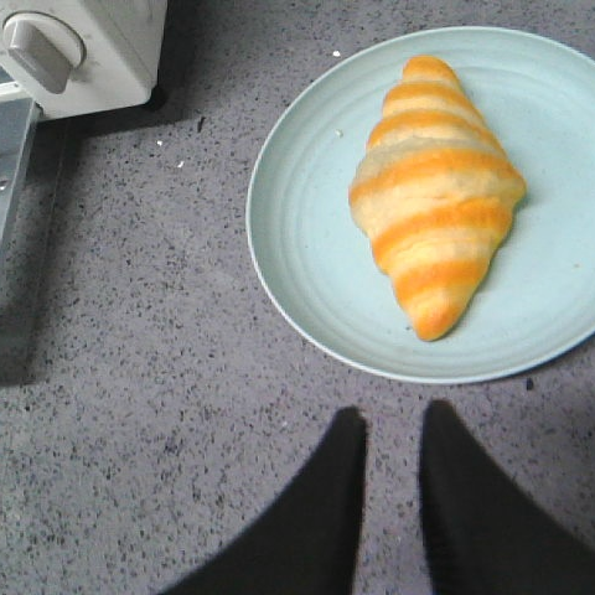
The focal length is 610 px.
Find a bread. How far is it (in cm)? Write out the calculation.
Position in the image: (435, 191)
Endpoints: (367, 235), (502, 148)
Span in pixels = √((502 - 367)² + (235 - 148)²) = 161 px
Actual span ≈ 7.6 cm
Distance = focal length × actual span / span in pixels = 610 × 7.6 / 161 = 28.8 cm
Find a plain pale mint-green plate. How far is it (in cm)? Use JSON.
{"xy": [575, 254], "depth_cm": 29.3}
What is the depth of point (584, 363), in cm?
27.3
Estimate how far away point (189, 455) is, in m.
0.28
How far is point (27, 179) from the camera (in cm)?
37.8
